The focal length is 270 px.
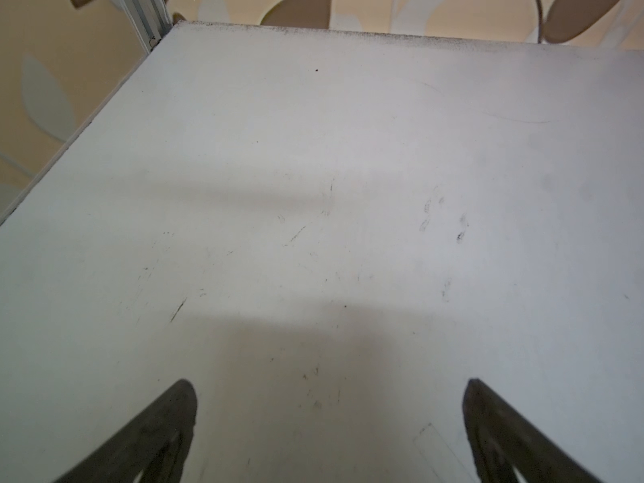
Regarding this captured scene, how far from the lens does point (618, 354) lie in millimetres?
140

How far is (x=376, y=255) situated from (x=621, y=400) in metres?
0.138

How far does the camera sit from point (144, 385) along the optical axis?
0.139 metres

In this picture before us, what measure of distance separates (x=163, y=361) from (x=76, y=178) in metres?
0.163

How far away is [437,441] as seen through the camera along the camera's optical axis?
0.123 m

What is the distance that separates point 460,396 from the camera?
13.2cm

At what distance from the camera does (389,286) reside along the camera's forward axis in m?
0.162

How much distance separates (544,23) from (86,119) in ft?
1.806

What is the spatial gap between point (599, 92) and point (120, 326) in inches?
17.56

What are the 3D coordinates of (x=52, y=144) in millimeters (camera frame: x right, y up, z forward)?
(-275, 93, 284)

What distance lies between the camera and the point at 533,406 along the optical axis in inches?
5.07

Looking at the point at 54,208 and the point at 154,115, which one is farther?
the point at 154,115

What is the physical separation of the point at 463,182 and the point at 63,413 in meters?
0.271

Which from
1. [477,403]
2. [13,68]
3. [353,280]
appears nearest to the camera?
[477,403]

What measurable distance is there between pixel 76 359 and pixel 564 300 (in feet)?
0.901

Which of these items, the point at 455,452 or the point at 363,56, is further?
the point at 363,56

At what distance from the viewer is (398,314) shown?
15.4cm

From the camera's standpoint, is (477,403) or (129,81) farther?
(129,81)

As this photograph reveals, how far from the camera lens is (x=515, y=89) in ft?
0.869

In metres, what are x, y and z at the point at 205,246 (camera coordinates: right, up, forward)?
(-0.076, -0.003, 0.180)

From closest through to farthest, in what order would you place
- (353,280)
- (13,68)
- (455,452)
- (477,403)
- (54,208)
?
(477,403) < (455,452) < (353,280) < (54,208) < (13,68)

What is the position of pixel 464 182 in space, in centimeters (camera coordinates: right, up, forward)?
(11.0, 4.2, 20.3)

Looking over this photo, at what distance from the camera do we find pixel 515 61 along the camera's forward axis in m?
0.292
